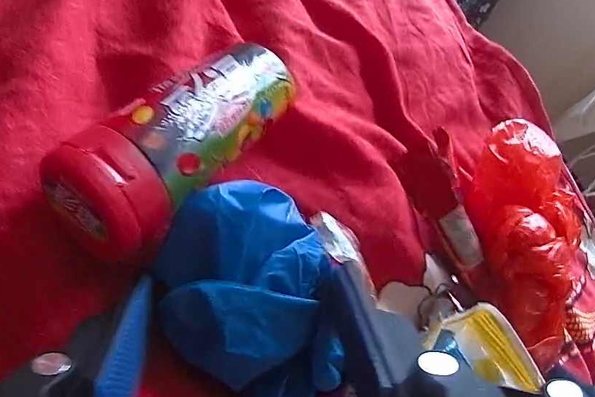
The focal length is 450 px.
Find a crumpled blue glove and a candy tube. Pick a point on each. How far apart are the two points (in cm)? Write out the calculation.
Crumpled blue glove: pixel (246, 292), depth ≈ 10.7 cm
Candy tube: pixel (174, 154), depth ≈ 11.4 cm
Offset in the image plane ≈ 3.9 cm
Depth offset = 11.4 - 10.7 = 0.7 cm
Total distance = sqrt(offset in the image plane^2 + depth offset^2) = sqrt(3.9^2 + 0.7^2) = 4.0 cm
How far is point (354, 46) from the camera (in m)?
0.23
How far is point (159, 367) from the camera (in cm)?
10.9
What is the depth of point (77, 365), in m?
0.08
